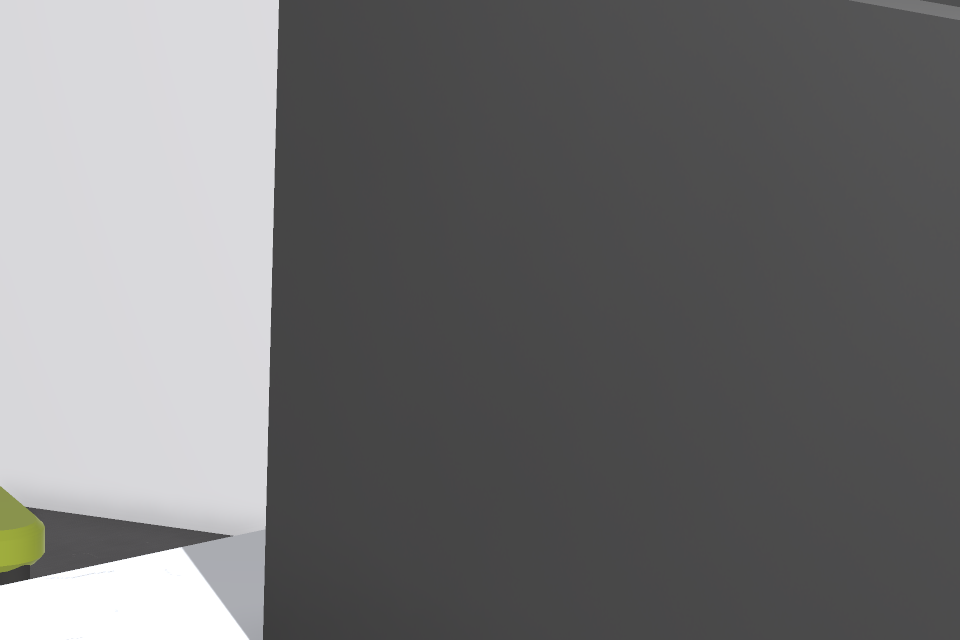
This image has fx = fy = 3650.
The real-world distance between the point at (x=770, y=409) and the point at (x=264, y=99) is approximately 3617 mm.
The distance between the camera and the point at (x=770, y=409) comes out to 648 mm.
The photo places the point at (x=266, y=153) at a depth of 4253 mm.
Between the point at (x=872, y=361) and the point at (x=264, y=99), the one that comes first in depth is the point at (x=872, y=361).
